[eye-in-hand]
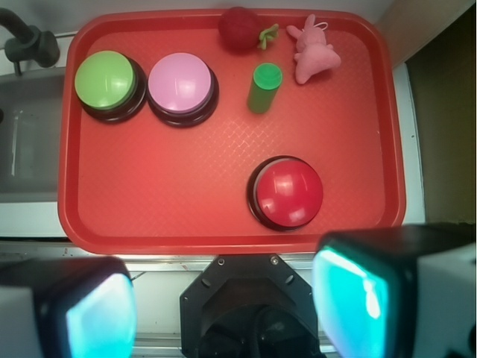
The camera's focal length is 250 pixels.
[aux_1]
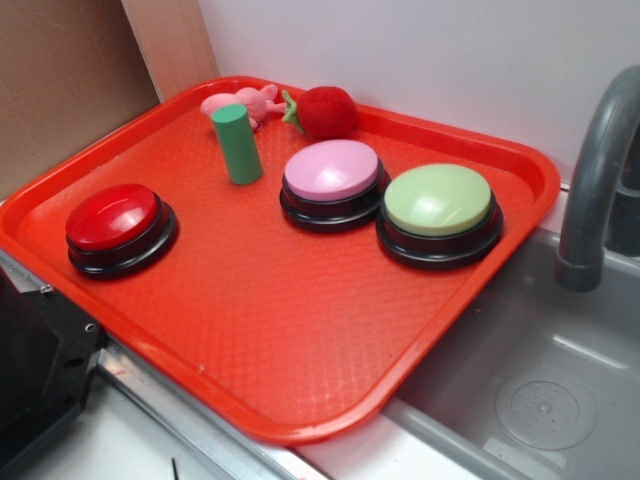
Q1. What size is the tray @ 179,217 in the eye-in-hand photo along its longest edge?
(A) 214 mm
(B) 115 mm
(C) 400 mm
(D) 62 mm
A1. (C) 400 mm

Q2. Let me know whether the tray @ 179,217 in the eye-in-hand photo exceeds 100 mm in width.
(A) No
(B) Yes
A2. (B) Yes

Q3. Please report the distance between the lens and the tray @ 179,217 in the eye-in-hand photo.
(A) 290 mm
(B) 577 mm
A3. (A) 290 mm

